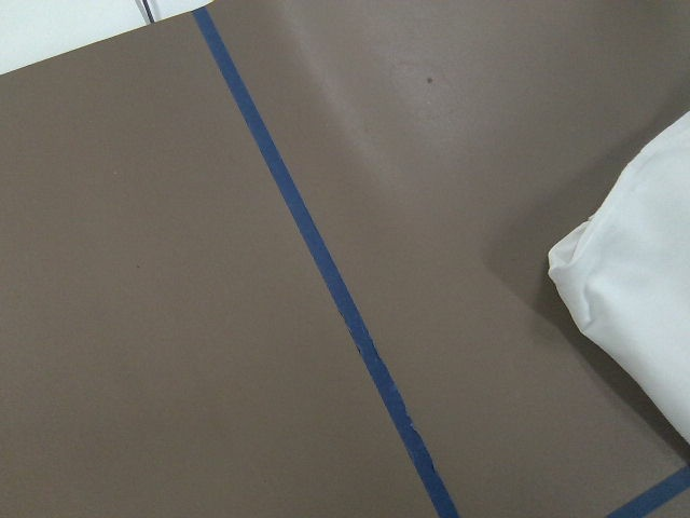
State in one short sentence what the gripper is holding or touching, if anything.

No gripper can be seen, and nothing in view is being held.

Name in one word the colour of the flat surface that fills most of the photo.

Brown

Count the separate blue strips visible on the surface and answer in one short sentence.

There are two blue strips in view.

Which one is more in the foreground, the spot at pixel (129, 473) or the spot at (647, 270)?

The spot at pixel (129, 473) is the nearer one.

